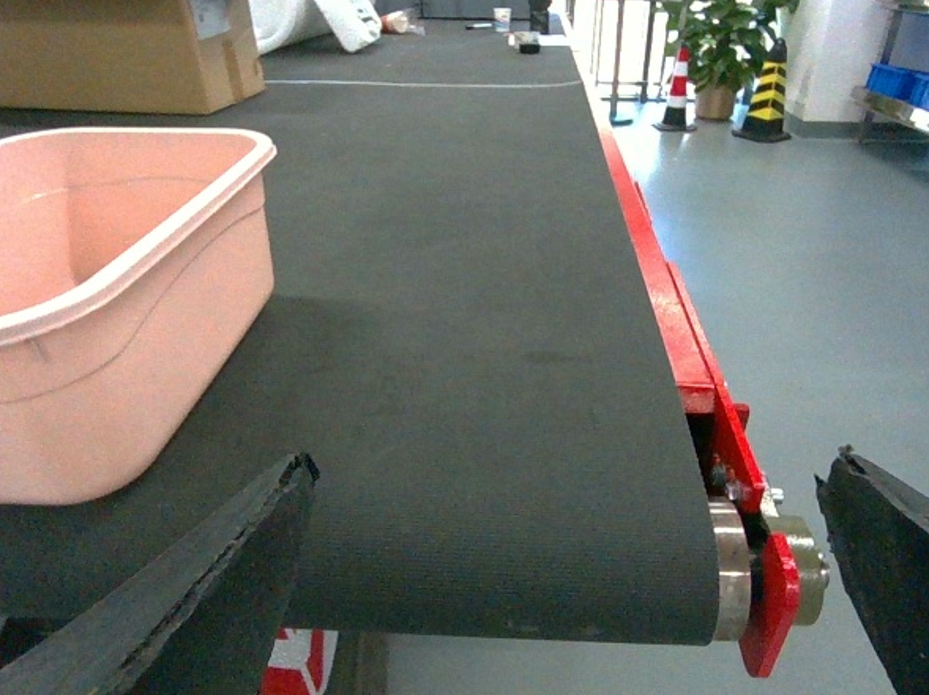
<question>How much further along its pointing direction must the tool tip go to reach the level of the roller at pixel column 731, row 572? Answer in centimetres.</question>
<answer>17.8 centimetres</answer>
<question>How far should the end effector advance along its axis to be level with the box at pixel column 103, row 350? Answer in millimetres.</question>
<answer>203 millimetres</answer>
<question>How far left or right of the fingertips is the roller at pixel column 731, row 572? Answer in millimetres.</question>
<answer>Right 122 millimetres</answer>
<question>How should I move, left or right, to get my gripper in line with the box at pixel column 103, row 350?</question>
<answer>Left</answer>
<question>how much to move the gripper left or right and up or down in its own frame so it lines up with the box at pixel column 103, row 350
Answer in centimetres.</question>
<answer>Left 22.7 centimetres, down 10.6 centimetres</answer>
